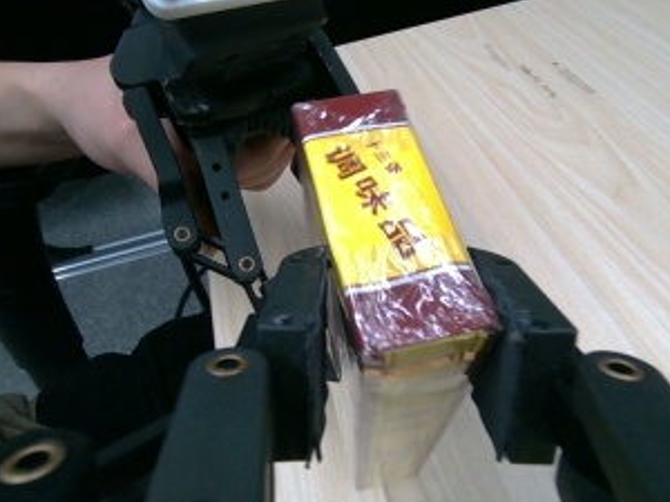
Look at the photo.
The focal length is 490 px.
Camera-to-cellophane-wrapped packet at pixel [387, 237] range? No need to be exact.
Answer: Maybe 9 centimeters.
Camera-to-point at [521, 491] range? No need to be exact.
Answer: Maybe 19 centimeters.
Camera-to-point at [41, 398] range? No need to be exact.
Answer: Maybe 33 centimeters.
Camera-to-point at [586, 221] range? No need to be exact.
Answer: Maybe 27 centimeters.
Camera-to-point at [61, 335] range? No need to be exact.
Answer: Maybe 45 centimeters.
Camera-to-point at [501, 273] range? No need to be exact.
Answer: Maybe 9 centimeters.
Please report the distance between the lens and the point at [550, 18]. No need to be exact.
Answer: Close to 43 centimeters.
